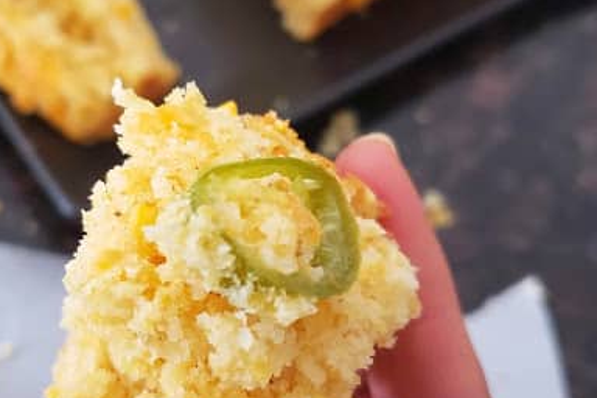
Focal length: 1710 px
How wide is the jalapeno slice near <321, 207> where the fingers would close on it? 0.9 in
